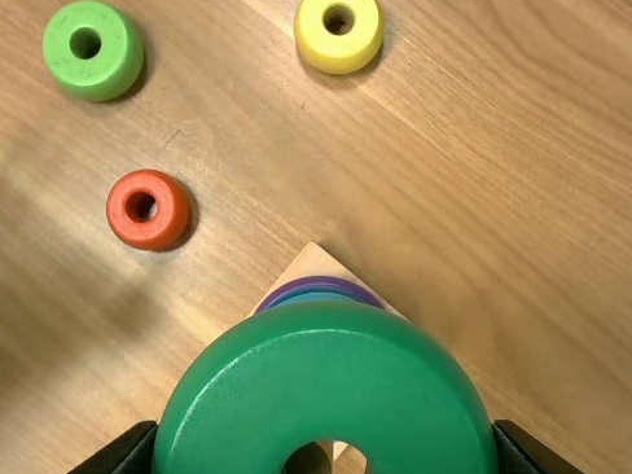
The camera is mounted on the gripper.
The photo places the point at 279,1 at a depth of 29.6 cm.
The depth of the point at 438,255 is 28.2 cm.
Along the camera's viewing axis, the point at 409,342 is 7.8 cm out.
The range from the camera to the point at 628,406 is 27.1 cm.
